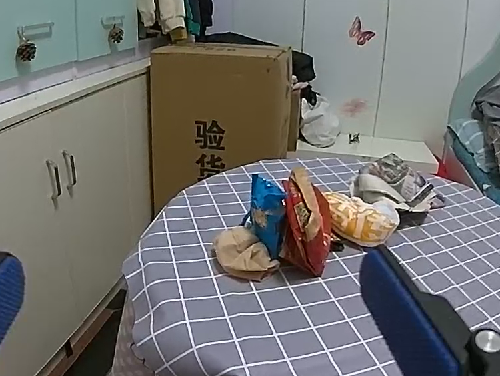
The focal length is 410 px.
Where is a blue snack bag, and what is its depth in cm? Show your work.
Pixel: (267, 220)
Opposite edges: (262, 244), (271, 177)
Size in the image = √((271 − 262)² + (244 − 177)²) = 68 px
Real size ≈ 7.8 cm
Distance from the camera = focal length × real size ÷ size in the image = 410 × 7.8 ÷ 68 = 47.0 cm
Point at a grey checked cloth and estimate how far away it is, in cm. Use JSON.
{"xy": [287, 360], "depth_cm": 31.4}
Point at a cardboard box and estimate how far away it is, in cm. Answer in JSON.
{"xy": [221, 113], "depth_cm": 134.3}
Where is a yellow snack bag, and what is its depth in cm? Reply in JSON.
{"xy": [361, 220], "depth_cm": 47.0}
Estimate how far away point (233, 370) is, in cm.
30.7
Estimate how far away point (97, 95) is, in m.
1.14
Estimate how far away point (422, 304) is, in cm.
8.0
